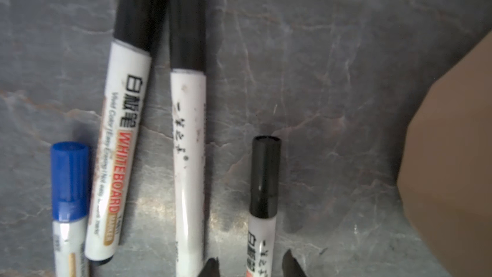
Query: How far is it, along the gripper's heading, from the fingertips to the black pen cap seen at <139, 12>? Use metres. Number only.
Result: 0.023
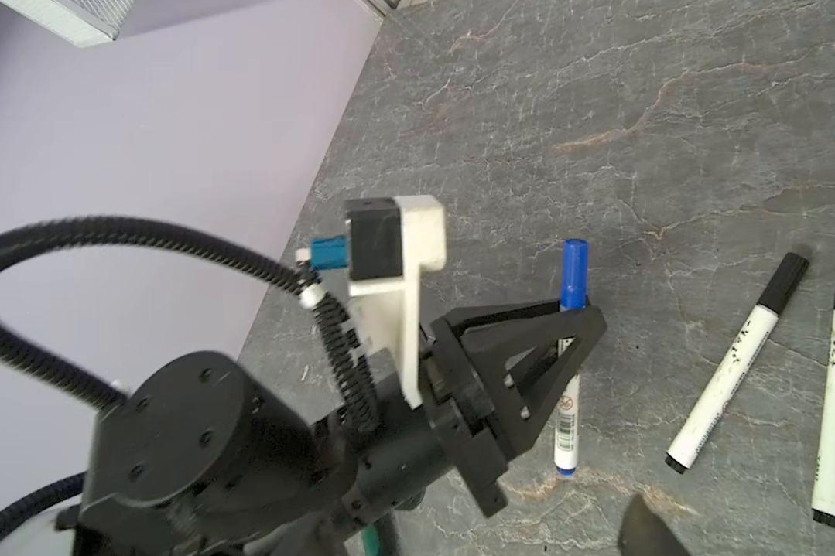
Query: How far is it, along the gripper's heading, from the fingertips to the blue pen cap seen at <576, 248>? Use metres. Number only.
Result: 0.184
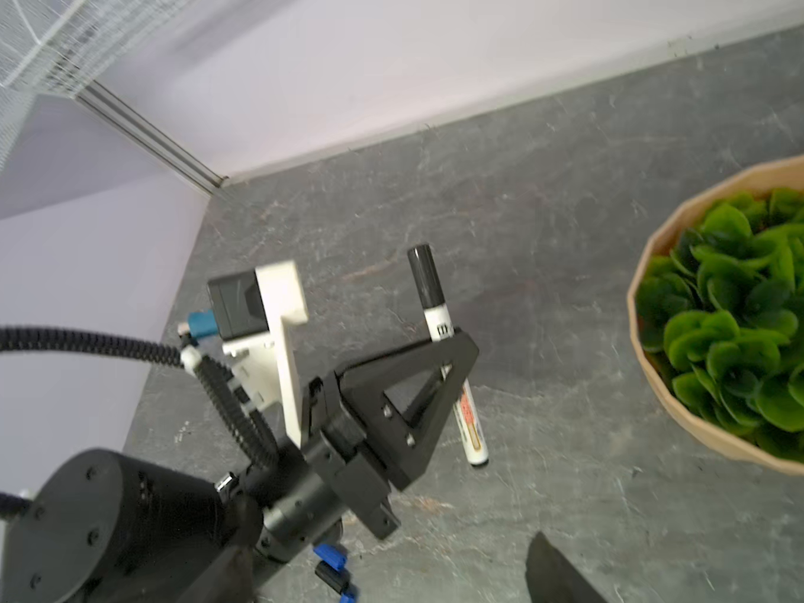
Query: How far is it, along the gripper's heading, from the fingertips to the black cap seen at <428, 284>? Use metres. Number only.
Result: 0.153
